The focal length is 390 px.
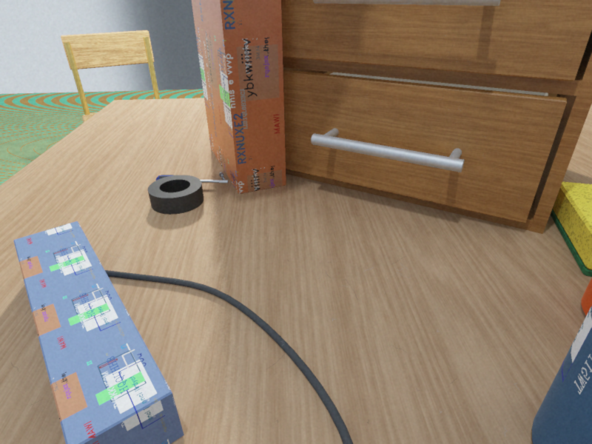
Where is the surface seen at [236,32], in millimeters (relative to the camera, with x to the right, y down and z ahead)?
(-55, -174, 361)

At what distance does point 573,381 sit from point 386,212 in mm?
253

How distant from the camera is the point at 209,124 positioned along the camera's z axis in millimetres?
530

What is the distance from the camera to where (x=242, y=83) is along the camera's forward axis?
38.5cm

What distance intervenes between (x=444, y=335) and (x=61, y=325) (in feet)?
0.78

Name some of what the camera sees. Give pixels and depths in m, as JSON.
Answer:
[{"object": "box", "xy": [92, 346], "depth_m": 0.213}]

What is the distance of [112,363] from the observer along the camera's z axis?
203 mm

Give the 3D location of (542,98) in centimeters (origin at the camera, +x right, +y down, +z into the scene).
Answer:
(19.5, -9.8, 31.1)

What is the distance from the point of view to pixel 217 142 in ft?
1.64

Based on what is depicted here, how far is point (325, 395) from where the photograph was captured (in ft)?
0.73

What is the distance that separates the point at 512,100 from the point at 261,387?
291 millimetres

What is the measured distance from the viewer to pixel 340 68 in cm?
39.3

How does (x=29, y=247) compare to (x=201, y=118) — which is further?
(x=201, y=118)

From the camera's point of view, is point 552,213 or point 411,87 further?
point 552,213

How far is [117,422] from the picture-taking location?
6.93 inches

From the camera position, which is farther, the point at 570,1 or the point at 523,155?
the point at 523,155

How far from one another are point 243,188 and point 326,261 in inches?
6.04

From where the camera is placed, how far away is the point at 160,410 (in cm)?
18.9
